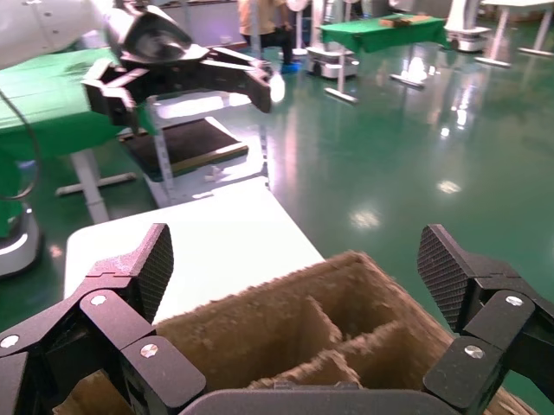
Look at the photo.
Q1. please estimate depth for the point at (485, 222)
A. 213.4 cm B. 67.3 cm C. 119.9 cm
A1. A. 213.4 cm

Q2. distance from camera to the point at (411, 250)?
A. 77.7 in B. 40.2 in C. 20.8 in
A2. A. 77.7 in

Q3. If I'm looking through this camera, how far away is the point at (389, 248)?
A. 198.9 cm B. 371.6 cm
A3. A. 198.9 cm

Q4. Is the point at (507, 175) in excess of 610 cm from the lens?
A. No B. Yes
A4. A. No

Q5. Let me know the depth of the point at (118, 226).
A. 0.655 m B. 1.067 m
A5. B. 1.067 m

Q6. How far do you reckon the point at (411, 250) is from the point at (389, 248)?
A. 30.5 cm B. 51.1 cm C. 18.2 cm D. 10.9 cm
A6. D. 10.9 cm

